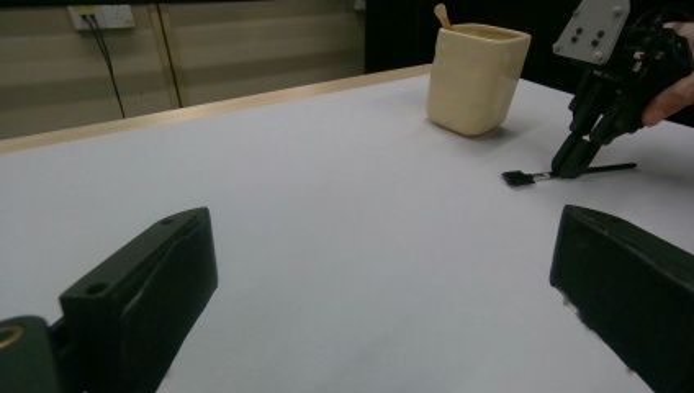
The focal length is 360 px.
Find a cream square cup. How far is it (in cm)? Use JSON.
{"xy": [480, 49], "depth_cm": 36.6}
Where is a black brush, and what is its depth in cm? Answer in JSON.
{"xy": [516, 179], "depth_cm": 34.6}
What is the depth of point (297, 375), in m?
0.182
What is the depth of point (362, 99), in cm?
51.1
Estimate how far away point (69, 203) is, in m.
0.287
